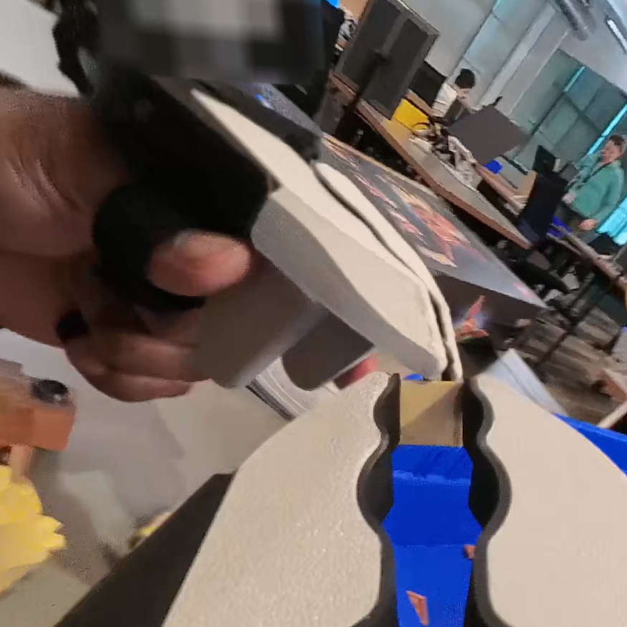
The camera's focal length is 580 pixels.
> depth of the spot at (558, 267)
Roughly 4.338 m
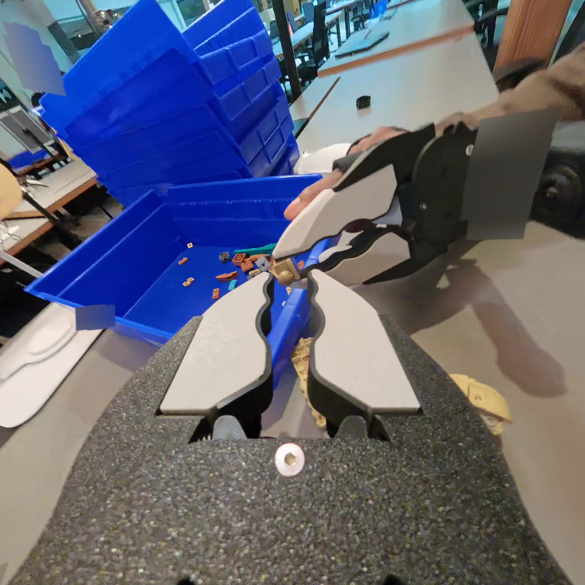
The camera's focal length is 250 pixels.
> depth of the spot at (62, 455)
Roughly 0.243 m
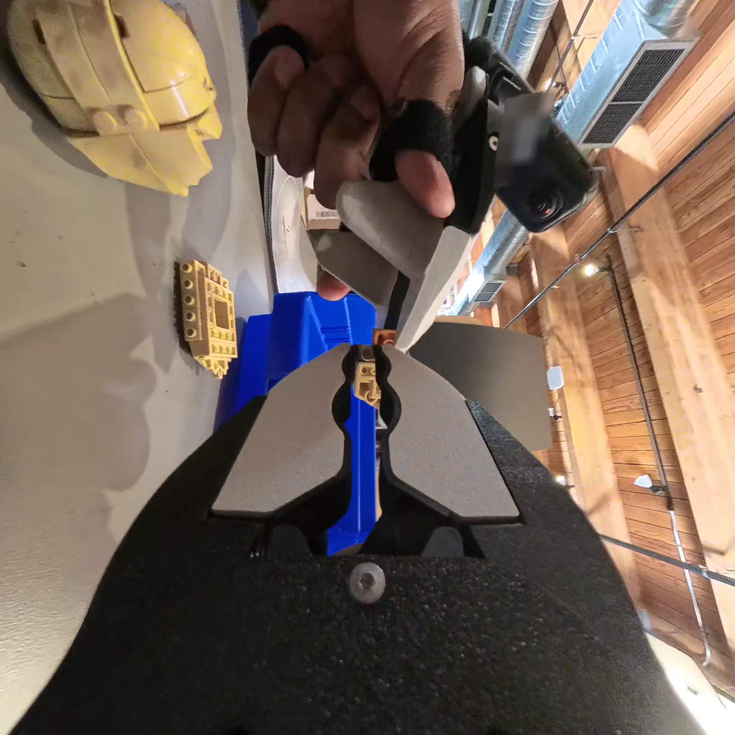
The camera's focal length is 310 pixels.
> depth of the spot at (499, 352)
Roughly 0.722 m
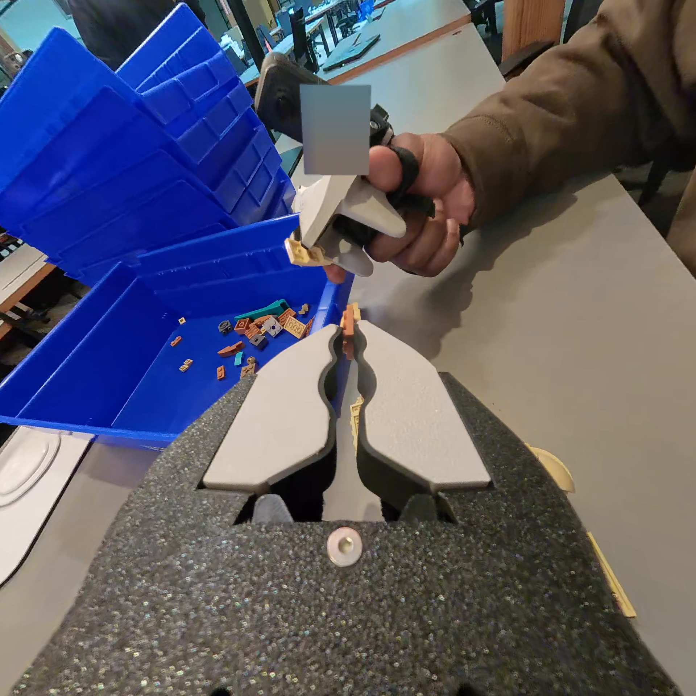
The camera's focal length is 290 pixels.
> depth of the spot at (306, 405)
Roughly 0.083 m
